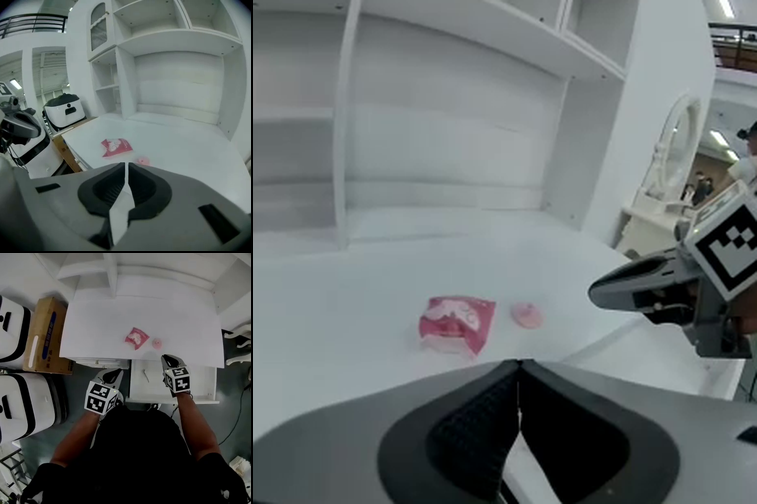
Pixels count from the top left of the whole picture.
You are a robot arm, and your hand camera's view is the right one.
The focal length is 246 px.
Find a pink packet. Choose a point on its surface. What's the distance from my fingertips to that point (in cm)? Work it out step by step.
Where the fingertips would meet: at (532, 354), depth ≈ 11.0 cm
Pink packet: at (456, 323), depth ≈ 29.1 cm
Ahead = object depth − fingertip depth = 29.1 − 11.0 = 18.1 cm
Right of the fingertips ≈ -8.1 cm
Down from the fingertips ≈ 4.9 cm
Total distance = √(ahead² + right² + down²) = √(18.1² + (-8.1)² + 4.9²) = 20.4 cm
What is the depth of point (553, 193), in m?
0.926
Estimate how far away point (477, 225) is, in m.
0.680
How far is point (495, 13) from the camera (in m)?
0.402
